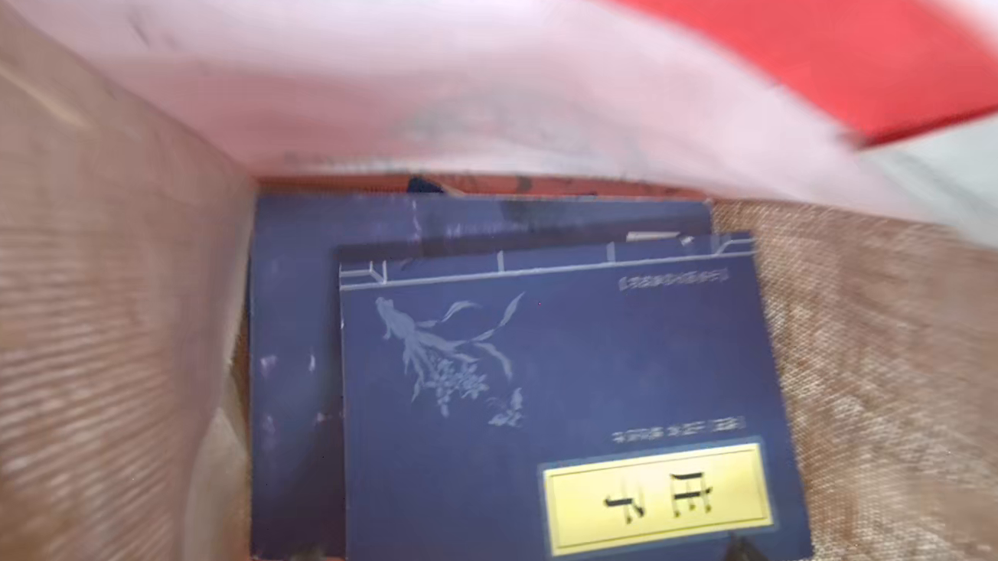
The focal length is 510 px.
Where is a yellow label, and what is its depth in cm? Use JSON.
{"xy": [662, 496], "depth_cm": 21.1}
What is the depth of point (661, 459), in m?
0.212
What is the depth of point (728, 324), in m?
0.223
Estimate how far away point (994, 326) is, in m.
0.147
